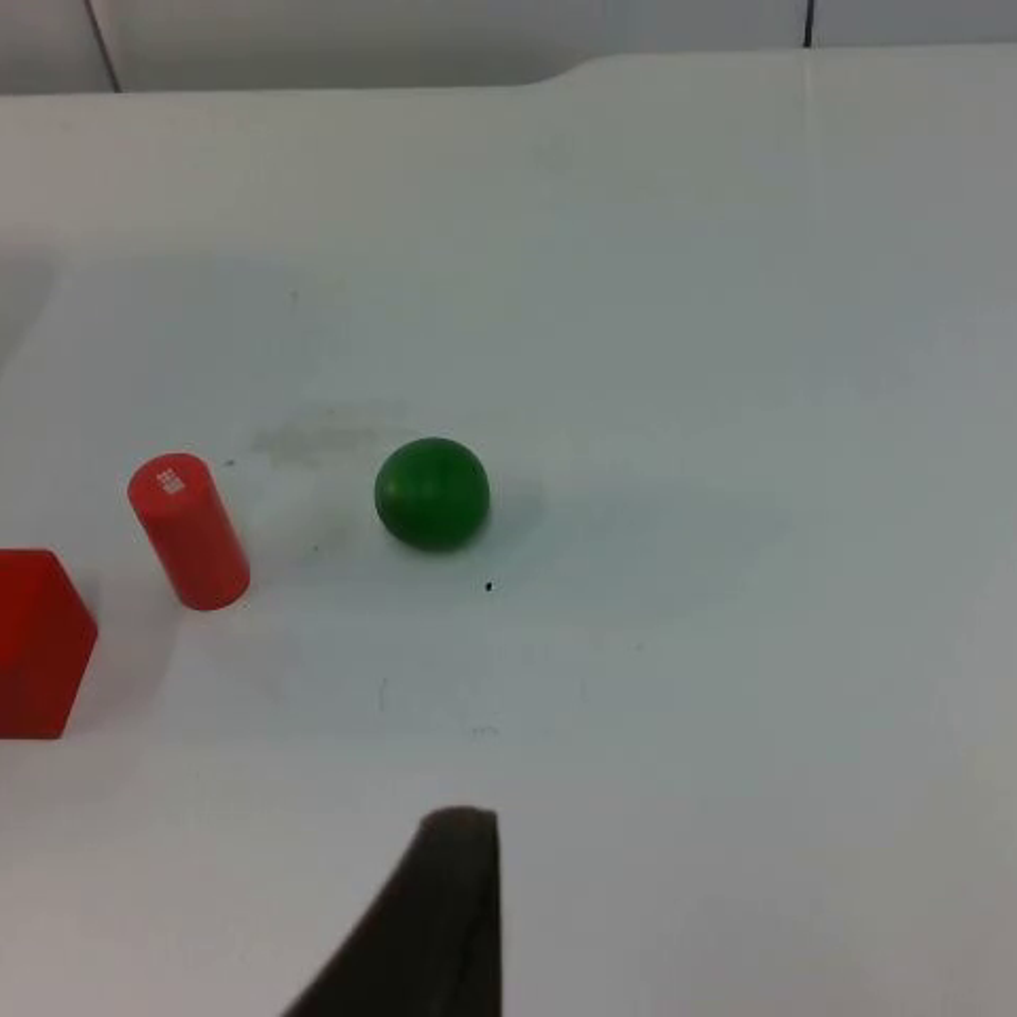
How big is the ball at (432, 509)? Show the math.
Real span ≈ 4.3 cm
Edges: (432, 437), (432, 549)
Apparent span = 549 - 437 = 112 px
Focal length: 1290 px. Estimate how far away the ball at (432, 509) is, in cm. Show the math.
Depth = focal length * real span / apparent span = 1290 * 4.3 / 112 = 49.5 cm
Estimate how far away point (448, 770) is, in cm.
44.1
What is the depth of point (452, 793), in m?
0.43
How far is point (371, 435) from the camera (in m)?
0.55
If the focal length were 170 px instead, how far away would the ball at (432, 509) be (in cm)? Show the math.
Depth = focal length * real span / apparent span = 170 * 4.3 / 112 = 6.5 cm
